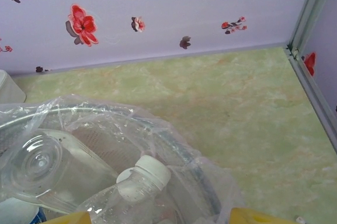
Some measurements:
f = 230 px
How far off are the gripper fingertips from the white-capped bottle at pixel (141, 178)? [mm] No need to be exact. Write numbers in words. ninety-four millimetres
